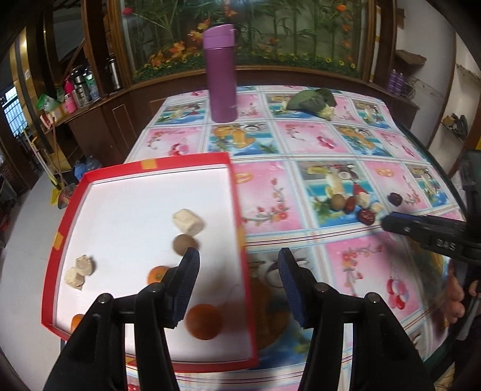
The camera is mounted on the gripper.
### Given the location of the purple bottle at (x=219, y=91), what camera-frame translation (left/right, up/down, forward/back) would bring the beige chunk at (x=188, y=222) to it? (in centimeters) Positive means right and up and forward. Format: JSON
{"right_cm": 1.4, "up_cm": 24.6, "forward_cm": 14.0}

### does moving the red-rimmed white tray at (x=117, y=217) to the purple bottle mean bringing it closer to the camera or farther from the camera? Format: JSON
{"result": "farther"}

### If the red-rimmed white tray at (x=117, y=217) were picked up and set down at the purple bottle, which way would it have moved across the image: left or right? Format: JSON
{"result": "right"}

